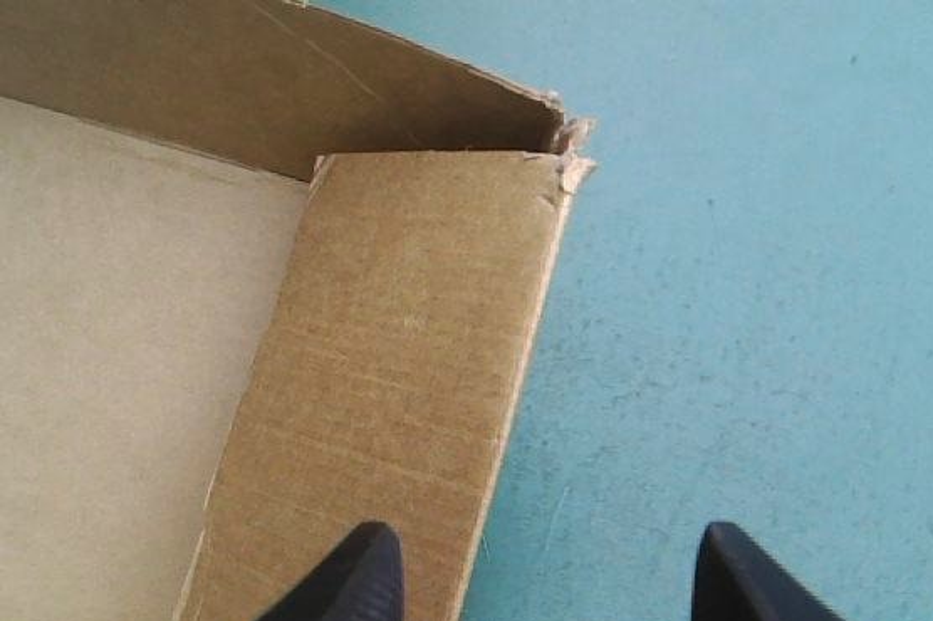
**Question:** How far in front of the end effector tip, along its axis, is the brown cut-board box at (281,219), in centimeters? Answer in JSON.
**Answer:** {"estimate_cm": 19}

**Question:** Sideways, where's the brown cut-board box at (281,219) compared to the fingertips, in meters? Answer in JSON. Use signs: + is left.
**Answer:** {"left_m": 0.09}

